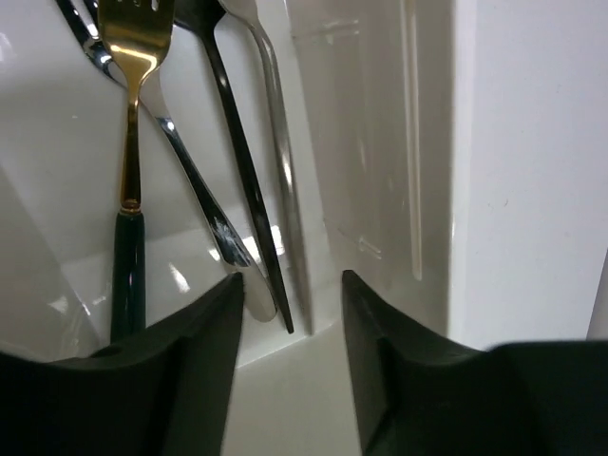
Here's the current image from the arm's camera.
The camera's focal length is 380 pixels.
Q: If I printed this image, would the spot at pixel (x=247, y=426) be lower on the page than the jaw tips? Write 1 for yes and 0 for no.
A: 1.
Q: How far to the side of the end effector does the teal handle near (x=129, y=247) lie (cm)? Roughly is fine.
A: Best guess: 7cm to the left.
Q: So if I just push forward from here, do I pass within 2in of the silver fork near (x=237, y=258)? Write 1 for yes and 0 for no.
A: 1
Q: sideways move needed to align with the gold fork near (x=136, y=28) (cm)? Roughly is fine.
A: 5cm to the left, roughly.
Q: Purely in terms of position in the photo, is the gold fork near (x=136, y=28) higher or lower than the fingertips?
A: In the photo, the gold fork near (x=136, y=28) appears higher than the fingertips.
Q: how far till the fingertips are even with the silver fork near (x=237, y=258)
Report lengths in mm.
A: About 26mm, forward only.
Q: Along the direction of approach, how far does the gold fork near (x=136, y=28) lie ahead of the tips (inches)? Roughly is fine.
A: Around 2in to go.
